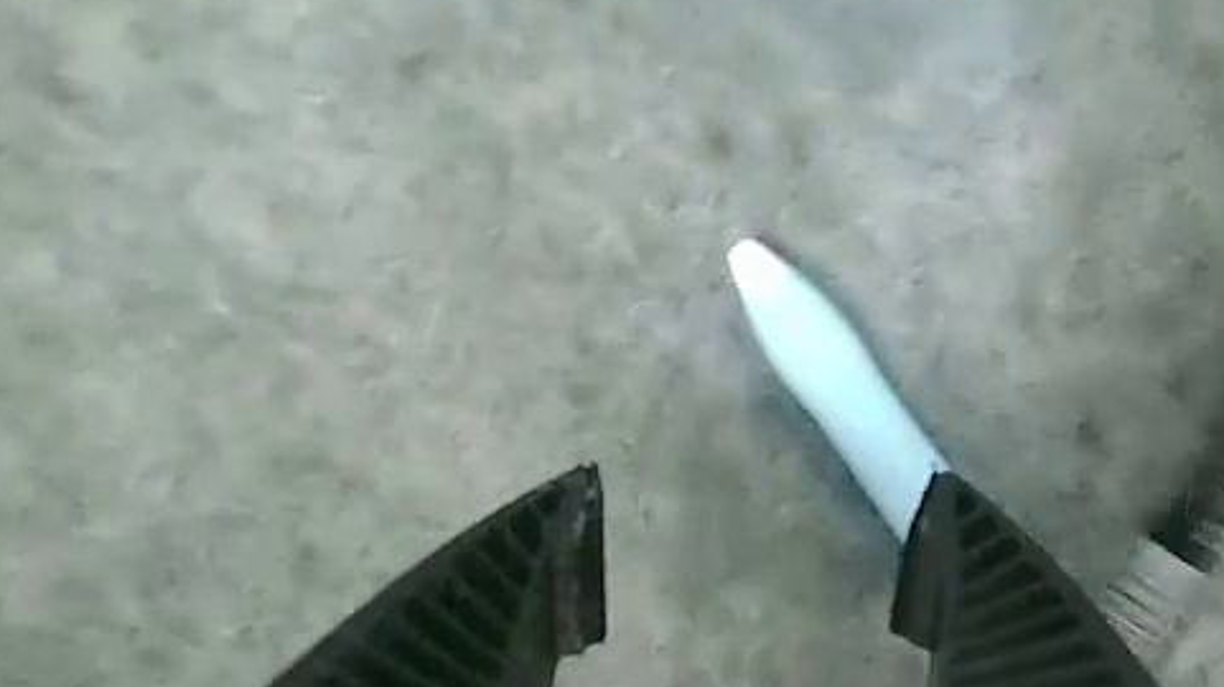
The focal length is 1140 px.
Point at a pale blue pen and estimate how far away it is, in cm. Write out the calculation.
Location: (818, 354)
Edge pixels: (802, 404), (869, 354)
Apparent size = √((869 - 802)² + (404 - 354)²) = 84 px
True size ≈ 1.1 cm
Depth = focal length · true size / apparent size = 1140 · 1.1 / 84 = 14.9 cm
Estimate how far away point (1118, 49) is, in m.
0.147
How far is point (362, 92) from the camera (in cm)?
13.6
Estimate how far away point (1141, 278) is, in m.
0.159
